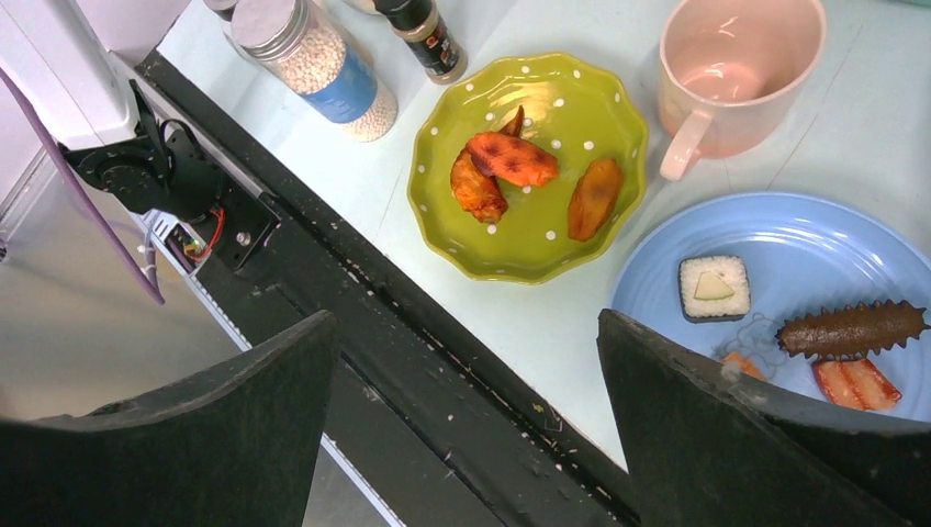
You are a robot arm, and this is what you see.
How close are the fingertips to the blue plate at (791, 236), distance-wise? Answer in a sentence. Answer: Right now, the blue plate at (791, 236) is 0.272 metres from the gripper tips.
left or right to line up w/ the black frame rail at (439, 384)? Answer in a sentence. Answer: To center on the black frame rail at (439, 384), the arm must translate left.
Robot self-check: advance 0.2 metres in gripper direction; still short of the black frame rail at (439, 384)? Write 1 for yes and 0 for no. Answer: 0
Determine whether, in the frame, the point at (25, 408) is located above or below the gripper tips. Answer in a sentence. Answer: In the frame, the point at (25, 408) is below the gripper tips.
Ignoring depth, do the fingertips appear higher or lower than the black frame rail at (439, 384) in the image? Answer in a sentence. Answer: The fingertips are higher in the image.
